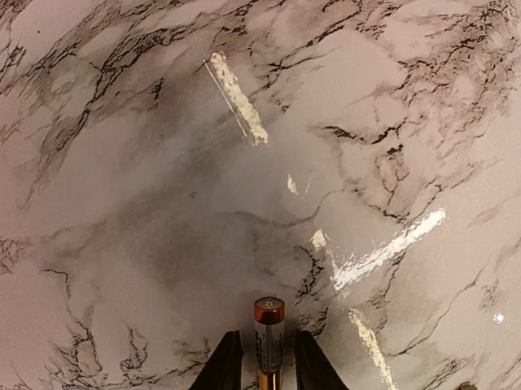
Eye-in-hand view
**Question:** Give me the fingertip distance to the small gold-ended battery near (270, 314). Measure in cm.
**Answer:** 1.4 centimeters

